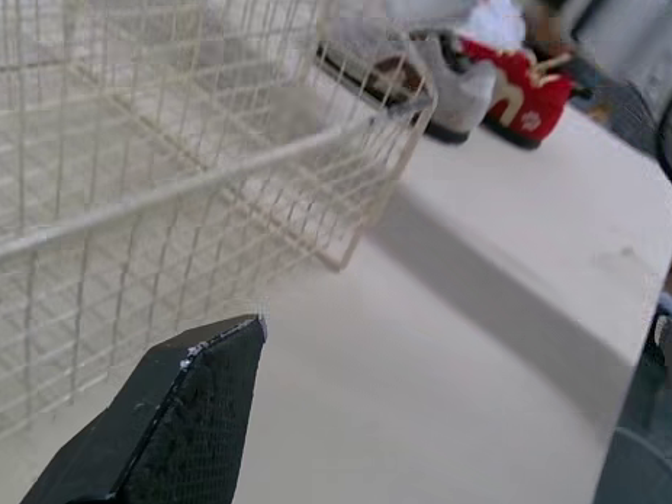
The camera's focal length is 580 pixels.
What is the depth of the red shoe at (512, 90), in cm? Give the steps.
Actual size ≈ 7.9 cm
Opposite edges: (504, 137), (519, 50)
Size in the image = √((519 - 504)² + (137 - 50)²) = 88 px
Distance = focal length × actual size / size in the image = 580 × 7.9 / 88 = 52.1 cm
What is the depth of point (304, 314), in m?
0.279
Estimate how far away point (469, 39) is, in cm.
52.0
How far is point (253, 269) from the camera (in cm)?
28.4
